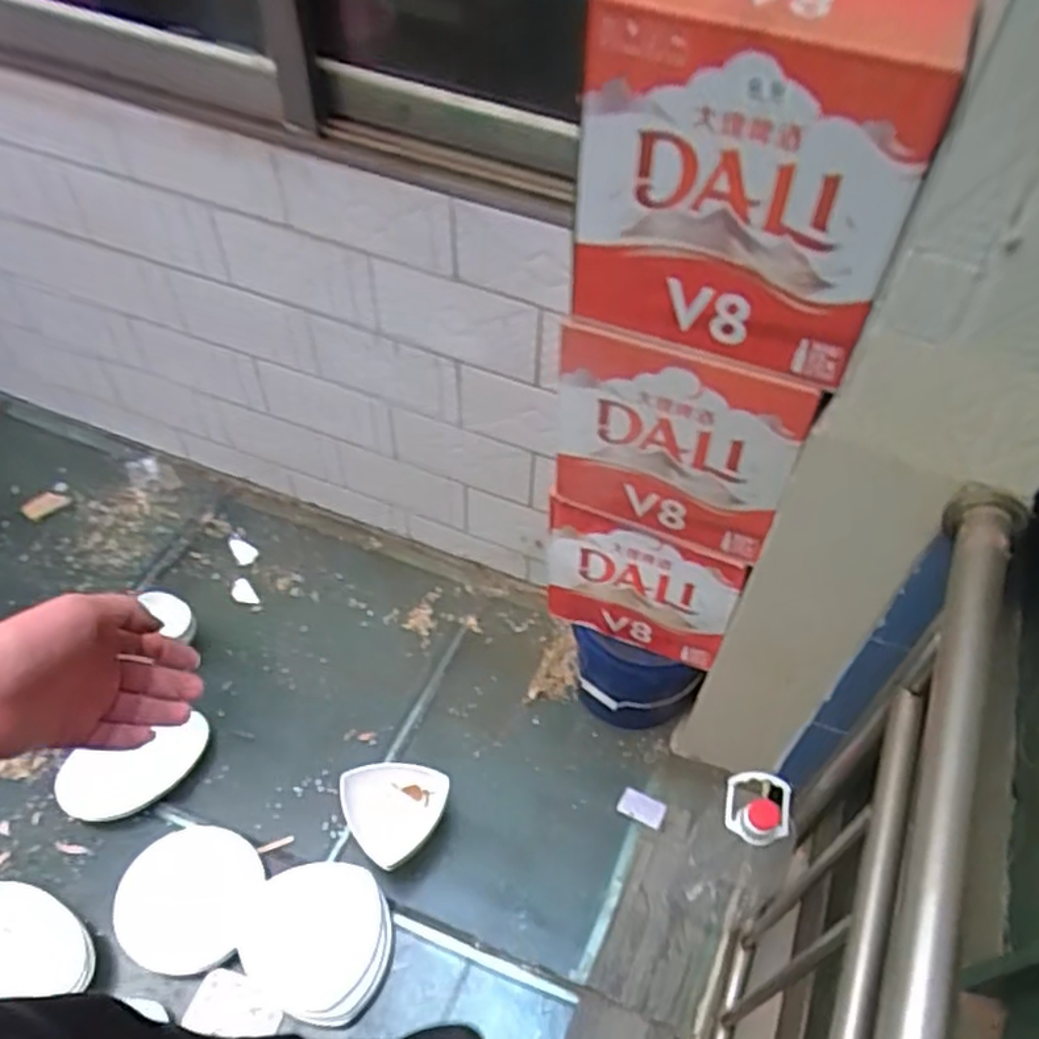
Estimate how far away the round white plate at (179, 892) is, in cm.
134.6
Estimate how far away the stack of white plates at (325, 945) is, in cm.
132.1
